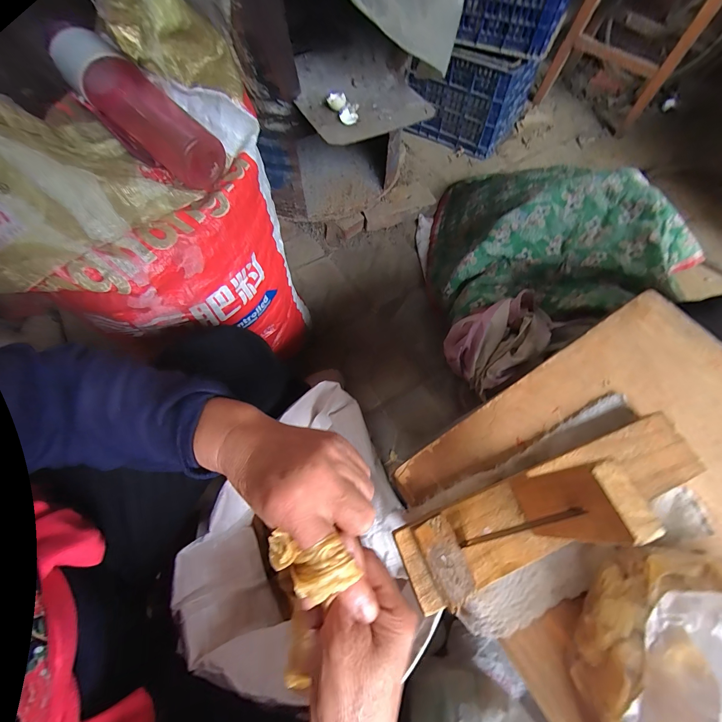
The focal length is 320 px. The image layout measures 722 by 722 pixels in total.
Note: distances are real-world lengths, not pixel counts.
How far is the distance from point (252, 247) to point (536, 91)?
1.517 metres

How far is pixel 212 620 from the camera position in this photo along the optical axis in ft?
1.260

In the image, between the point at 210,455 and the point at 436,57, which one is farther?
the point at 436,57

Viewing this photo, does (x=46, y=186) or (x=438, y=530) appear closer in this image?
(x=438, y=530)

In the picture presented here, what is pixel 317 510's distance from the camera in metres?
0.197

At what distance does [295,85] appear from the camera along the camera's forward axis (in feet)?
2.040

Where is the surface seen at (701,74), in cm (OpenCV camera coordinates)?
(145.6, -122.7, 136.0)

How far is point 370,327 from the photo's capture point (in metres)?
0.885

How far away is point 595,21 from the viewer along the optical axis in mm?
1349

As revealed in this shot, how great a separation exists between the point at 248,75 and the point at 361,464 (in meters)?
0.785

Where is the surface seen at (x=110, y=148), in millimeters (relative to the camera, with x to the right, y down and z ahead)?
(-317, -270, 403)

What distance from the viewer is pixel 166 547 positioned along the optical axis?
42.1 centimetres

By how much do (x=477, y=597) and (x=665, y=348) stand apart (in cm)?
33.6

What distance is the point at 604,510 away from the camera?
179 millimetres

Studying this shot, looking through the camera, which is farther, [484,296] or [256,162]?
[484,296]

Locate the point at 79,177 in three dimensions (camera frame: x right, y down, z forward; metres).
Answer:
(-0.299, -0.195, 0.337)

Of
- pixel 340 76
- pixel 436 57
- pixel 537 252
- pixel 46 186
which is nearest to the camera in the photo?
pixel 46 186

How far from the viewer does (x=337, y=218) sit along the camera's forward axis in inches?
38.91

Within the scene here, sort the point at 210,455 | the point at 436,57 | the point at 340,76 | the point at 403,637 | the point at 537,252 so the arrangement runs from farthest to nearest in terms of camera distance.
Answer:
the point at 537,252 > the point at 340,76 > the point at 436,57 > the point at 210,455 > the point at 403,637

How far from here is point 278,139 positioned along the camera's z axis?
77.4 cm

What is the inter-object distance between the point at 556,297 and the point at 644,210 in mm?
269

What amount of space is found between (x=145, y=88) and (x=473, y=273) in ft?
2.358

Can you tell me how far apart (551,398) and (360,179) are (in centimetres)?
93.0
